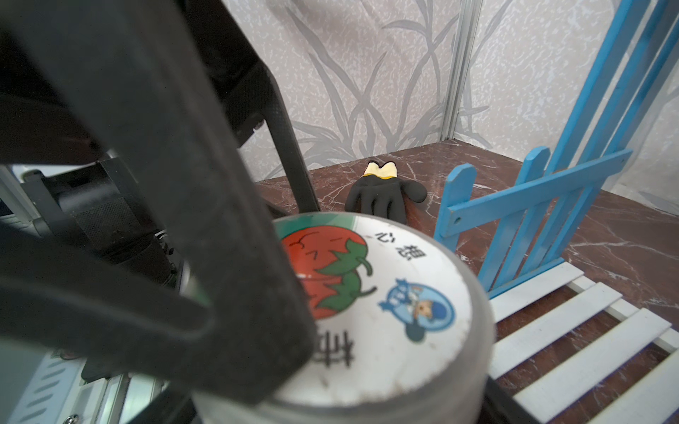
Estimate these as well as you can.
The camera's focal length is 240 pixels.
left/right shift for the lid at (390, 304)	1.4 cm to the right
